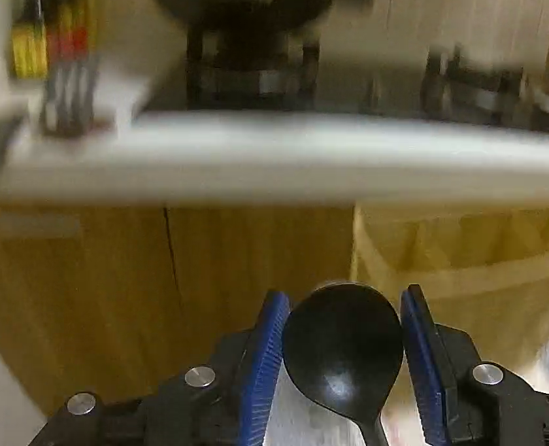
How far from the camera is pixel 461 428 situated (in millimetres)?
65

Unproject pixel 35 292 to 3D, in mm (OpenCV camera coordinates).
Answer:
(-345, 101, 497)

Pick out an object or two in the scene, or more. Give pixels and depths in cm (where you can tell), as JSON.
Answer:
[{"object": "white countertop", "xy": [321, 159], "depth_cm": 39.5}, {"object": "tan slotted utensil basket", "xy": [483, 272]}, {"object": "black plastic spoon", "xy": [347, 357], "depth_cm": 11.2}]

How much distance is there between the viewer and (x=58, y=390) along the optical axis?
636mm

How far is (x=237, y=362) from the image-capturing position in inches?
3.59

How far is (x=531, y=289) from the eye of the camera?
0.204 meters

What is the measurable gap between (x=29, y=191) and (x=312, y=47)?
49.2 cm

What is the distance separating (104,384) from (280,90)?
57.1cm

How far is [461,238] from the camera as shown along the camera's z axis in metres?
0.267

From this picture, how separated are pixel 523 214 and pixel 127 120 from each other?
44.0 cm

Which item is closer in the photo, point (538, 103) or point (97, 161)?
point (97, 161)

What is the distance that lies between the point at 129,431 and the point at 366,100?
516 mm

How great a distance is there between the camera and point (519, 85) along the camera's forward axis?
0.663 m

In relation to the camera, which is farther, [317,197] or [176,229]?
[176,229]

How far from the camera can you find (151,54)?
31.86 inches

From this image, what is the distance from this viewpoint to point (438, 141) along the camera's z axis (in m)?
0.446

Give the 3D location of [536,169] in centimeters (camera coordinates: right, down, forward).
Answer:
(31.6, -6.3, 41.2)

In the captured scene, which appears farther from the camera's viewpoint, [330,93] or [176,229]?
[330,93]
